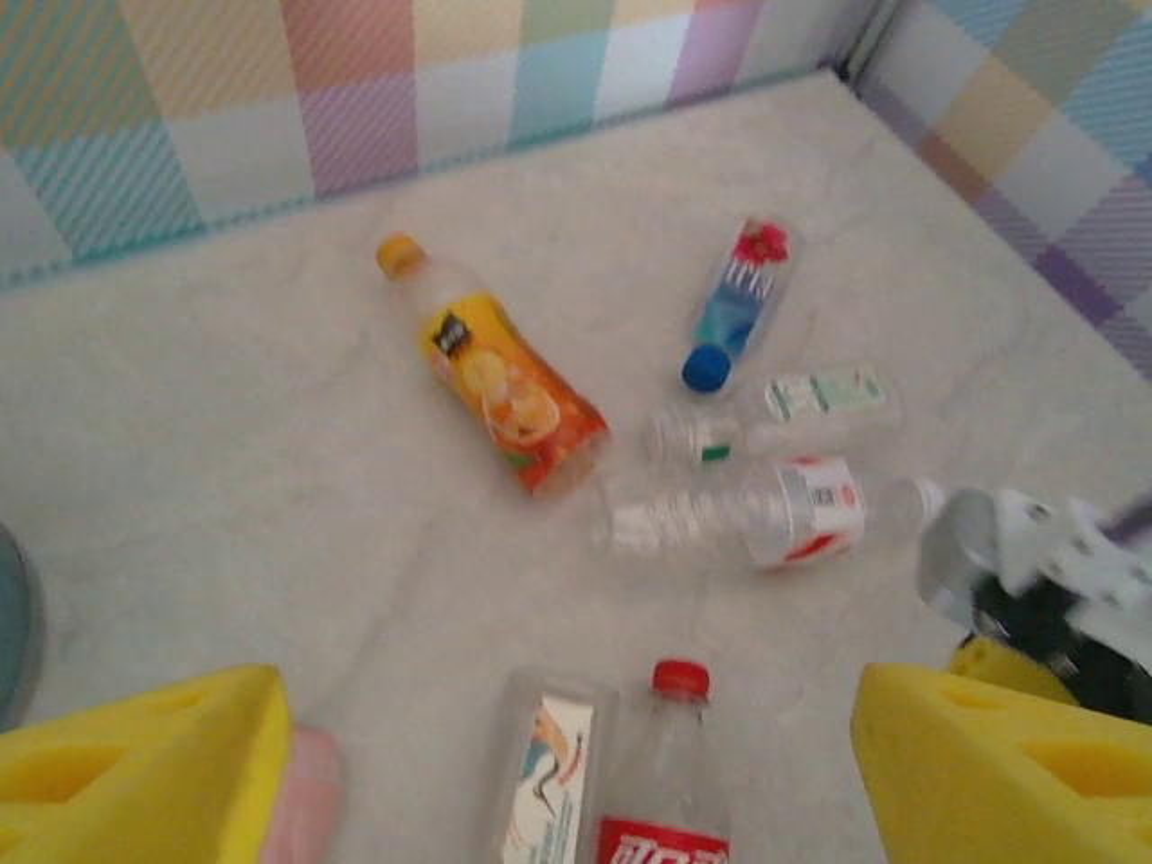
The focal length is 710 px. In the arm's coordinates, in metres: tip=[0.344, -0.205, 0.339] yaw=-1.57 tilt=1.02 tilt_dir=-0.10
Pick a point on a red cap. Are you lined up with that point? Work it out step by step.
Red cap: at (674, 675)
Where the gripper would land if it went straight down: (463, 829)
Error right in the picture ≈ 0.102 m
Error up in the picture ≈ 0.069 m
Picture right, in the arm's axes = (cos(yaw), sin(yaw)) = (cos(-1.57), sin(-1.57)) = (0.001, -1.000)
Picture up, in the arm's axes = (-sin(yaw), cos(yaw)) = (1.000, 0.001)
Move = error right × picture right + error up × picture up = 0.102 × (0.001, -1.000) + 0.069 × (1.000, 0.001) = (0.069, -0.102) m
New position = tip + move = (0.344, -0.205) + (0.069, -0.102) = (0.413, -0.307) m
Length of the move = √(0.069² + (-0.102)²) = 0.123 m
Lined up (within 0.02 m)? 0.123 ≥ 0.02, so no
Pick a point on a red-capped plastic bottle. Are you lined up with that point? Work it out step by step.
Red-capped plastic bottle: at (666, 809)
Where the gripper would land if it went straight down: (463, 829)
Error right in the picture ≈ 0.092 m
Error up in the picture ≈ 0.006 m
Picture right, in the arm's axes = (cos(yaw), sin(yaw)) = (cos(-1.57), sin(-1.57)) = (0.001, -1.000)
Picture up, in the arm's axes = (-sin(yaw), cos(yaw)) = (1.000, 0.001)
Move = error right × picture right + error up × picture up = 0.092 × (0.001, -1.000) + 0.006 × (1.000, 0.001) = (0.006, -0.092) m
New position = tip + move = (0.344, -0.205) + (0.006, -0.092) = (0.350, -0.297) m
Length of the move = √(0.006² + (-0.092)²) = 0.092 m
Lined up (within 0.02 m)? 0.092 ≥ 0.02, so no
